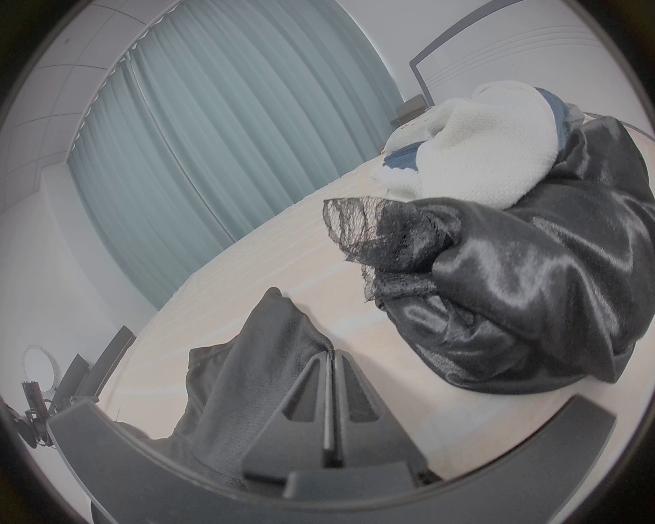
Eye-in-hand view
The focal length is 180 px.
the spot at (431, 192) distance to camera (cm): 8.0
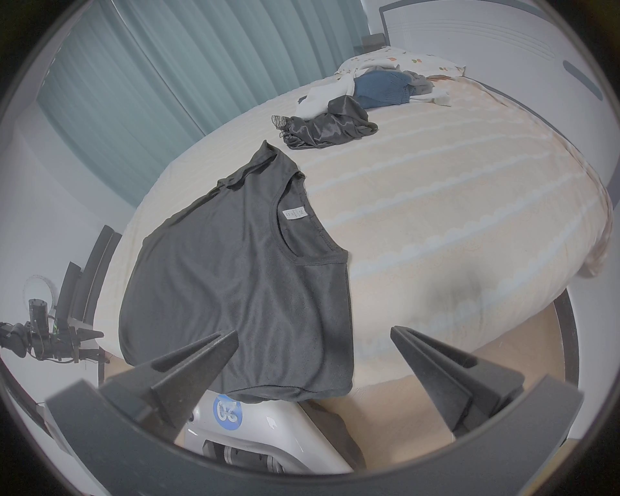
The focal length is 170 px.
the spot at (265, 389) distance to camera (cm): 13.9
